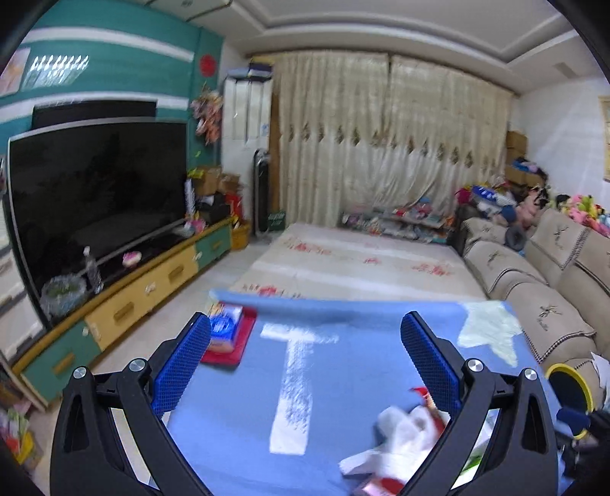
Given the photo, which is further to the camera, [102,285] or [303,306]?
[102,285]

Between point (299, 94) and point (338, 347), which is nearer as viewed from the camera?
point (338, 347)

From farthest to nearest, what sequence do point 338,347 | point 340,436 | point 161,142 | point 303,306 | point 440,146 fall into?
point 440,146 > point 161,142 > point 303,306 > point 338,347 > point 340,436

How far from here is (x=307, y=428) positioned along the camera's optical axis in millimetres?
211

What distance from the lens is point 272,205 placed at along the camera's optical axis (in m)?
2.65

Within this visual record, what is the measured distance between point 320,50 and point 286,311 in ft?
9.75

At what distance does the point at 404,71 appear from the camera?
1.89 meters

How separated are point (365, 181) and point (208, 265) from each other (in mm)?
1945

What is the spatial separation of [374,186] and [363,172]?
0.21 meters

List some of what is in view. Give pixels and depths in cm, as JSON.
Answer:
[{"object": "red packet", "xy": [241, 344], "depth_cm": 31.4}, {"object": "blue tablecloth", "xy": [343, 382], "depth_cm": 27.2}]

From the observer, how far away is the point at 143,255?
48.81 inches

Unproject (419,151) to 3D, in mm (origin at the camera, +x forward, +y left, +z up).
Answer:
(2276, -1335, 1154)

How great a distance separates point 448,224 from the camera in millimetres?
2282

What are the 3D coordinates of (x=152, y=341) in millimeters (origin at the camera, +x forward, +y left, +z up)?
(1101, 882, -526)

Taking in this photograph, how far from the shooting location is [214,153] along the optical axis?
2.26 metres

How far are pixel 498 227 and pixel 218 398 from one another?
2.39 m

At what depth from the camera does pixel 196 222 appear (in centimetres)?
167.9

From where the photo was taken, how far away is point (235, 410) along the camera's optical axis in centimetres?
22.4
